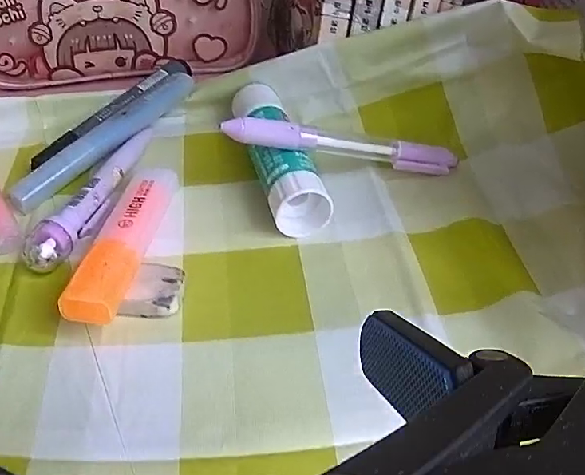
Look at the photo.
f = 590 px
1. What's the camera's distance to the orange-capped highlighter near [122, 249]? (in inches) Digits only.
10
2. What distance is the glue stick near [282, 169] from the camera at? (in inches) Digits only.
11
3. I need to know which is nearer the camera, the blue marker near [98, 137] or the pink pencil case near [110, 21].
blue marker
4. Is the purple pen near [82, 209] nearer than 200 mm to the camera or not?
no
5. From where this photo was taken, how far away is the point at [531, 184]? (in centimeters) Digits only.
32
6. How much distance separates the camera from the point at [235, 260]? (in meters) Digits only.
0.28
